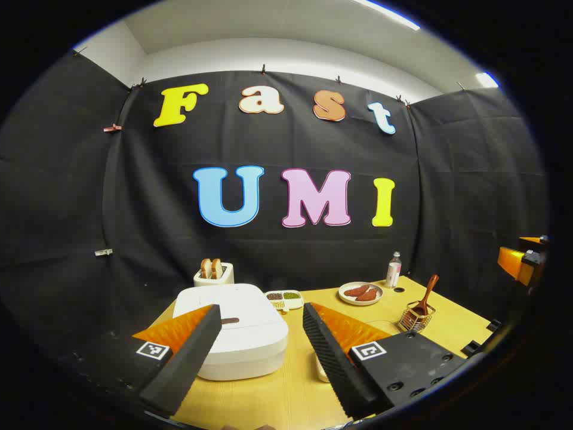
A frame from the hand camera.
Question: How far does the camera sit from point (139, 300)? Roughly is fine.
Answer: Close to 67 centimeters.

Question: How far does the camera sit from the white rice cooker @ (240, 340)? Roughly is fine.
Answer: Close to 25 centimeters.

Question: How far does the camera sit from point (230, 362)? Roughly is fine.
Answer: Close to 23 centimeters.

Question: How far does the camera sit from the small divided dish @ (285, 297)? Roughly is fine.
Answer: Close to 71 centimeters.

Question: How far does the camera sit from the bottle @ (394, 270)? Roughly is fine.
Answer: Close to 75 centimeters.

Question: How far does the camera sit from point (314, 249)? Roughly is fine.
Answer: Close to 85 centimeters.

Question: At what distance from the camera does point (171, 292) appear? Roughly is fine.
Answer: Maybe 75 centimeters.

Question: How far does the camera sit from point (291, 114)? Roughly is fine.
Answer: Depth: 83 centimeters.

